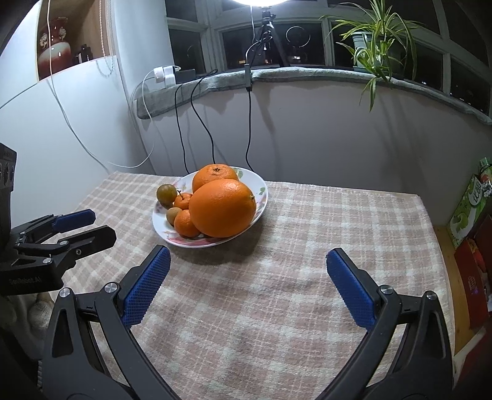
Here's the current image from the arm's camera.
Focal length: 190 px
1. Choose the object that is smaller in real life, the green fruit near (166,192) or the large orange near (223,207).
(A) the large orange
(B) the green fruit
(B)
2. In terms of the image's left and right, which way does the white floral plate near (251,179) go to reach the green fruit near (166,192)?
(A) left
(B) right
(A)
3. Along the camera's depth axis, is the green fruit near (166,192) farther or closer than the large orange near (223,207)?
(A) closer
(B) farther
(B)
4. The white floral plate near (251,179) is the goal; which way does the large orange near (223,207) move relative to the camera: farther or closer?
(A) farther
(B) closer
(A)
